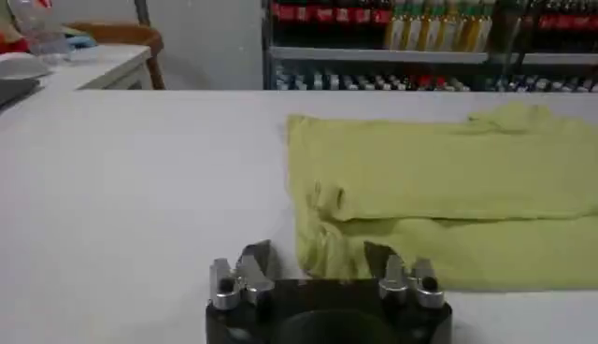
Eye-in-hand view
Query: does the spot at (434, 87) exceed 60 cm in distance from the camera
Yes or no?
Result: yes
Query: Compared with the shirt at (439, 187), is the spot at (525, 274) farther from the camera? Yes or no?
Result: no
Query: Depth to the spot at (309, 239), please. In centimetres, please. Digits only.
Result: 23.4
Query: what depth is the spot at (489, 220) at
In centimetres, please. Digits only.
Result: 26.9
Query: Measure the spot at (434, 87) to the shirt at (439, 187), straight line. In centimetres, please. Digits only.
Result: 118.5
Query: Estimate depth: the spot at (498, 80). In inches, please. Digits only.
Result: 49.1
